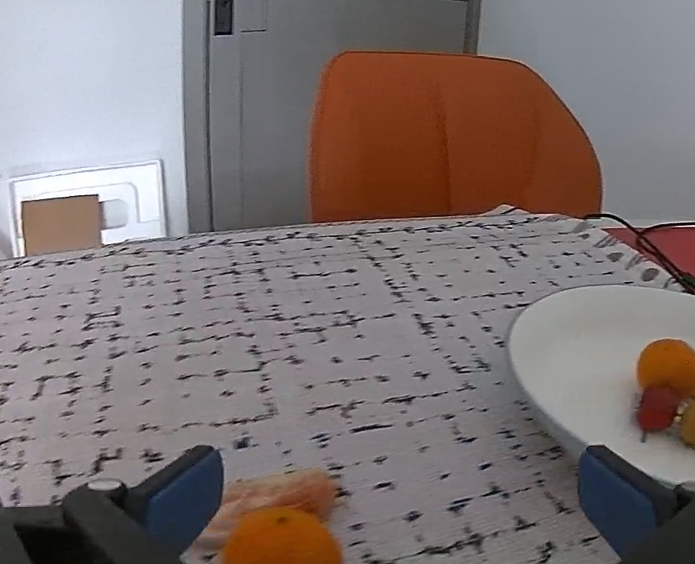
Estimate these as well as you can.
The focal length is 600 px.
Distance from camera: which is greater, pixel (15, 361) or pixel (51, 412)?
Pixel (15, 361), by depth.
Compare pixel (590, 166) with pixel (33, 189): which one is closer to the camera?
The closer one is pixel (590, 166).
From the camera's point of view, is pixel (652, 464) or pixel (509, 10) farther away?
I think pixel (509, 10).
